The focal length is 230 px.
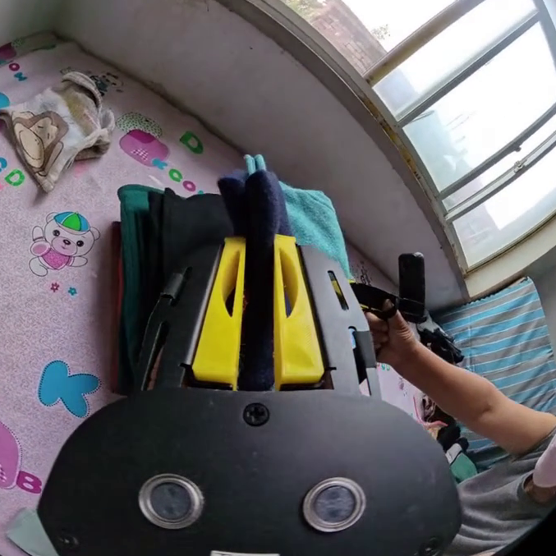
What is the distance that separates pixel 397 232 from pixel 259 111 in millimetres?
961

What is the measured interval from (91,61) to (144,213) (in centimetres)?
83.3

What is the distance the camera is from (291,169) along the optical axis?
3.059 feet

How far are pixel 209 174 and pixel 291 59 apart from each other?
1.606 ft

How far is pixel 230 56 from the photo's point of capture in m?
0.528

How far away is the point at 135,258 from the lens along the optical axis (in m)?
0.325

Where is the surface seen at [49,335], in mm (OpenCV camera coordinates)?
(-370, 118, 260)

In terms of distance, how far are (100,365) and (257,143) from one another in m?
0.908

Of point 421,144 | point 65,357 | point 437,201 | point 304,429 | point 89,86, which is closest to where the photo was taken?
point 304,429

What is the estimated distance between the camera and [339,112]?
0.690m

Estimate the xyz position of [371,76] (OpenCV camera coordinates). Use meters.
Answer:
(0.455, -0.849, 0.725)

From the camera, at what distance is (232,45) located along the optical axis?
0.495m

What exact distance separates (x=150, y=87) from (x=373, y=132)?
0.895 metres

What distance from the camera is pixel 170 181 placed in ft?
1.833

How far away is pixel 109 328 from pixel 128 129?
1.891 feet

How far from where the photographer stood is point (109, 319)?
352 mm

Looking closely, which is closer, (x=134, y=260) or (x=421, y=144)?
(x=134, y=260)

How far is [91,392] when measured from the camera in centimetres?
28.6

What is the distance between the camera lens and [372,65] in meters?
0.690

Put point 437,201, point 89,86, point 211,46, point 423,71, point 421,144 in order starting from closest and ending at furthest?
point 89,86 → point 211,46 → point 423,71 → point 421,144 → point 437,201

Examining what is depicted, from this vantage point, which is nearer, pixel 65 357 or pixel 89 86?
pixel 65 357

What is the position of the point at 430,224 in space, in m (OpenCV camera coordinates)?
(0.848, -0.255, 1.106)
